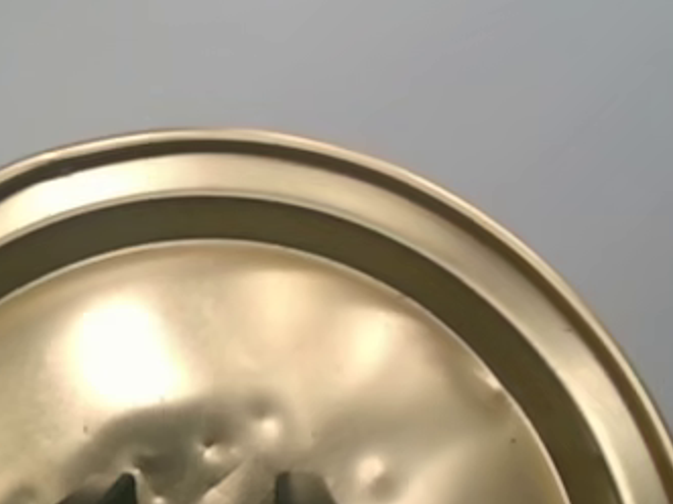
camera range to the surface at (476,181): 36.3 centimeters.
the surface at (269,31) depth estimate: 35.4 centimeters.
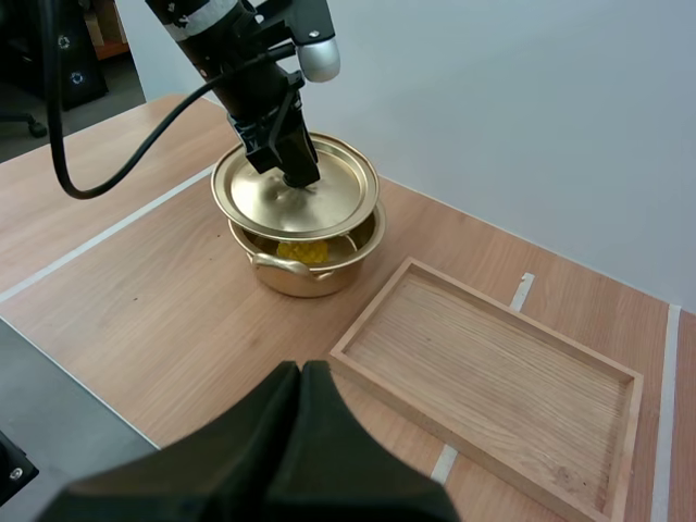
camera range to the surface at (286,163): 38.5 centimeters.
the surface at (298,152) depth estimate: 37.6 centimeters.
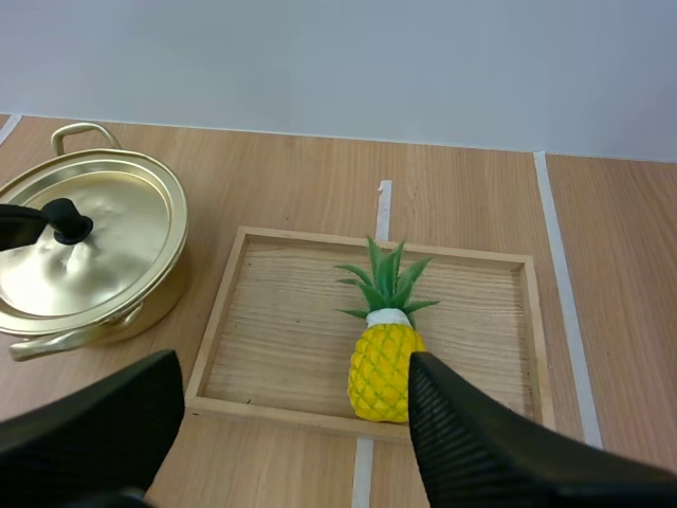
camera range to the surface at (154,423): 10.0 centimeters.
the surface at (592,194) depth estimate: 41.2 centimeters.
